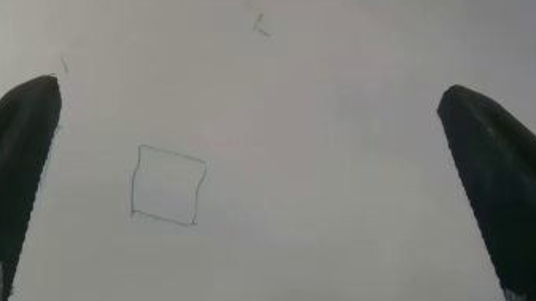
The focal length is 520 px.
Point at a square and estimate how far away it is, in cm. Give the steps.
Position in the image: (169, 175)
Endpoints: (160, 219), (174, 153)
Apparent size = sqrt((174 - 160)**2 + (219 - 153)**2) = 67 px
True size ~ 4.8 cm
Depth = focal length * true size / apparent size = 520 * 4.8 / 67 = 37.3 cm
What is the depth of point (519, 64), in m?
0.41
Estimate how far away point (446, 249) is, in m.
0.38
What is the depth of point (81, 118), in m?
0.37
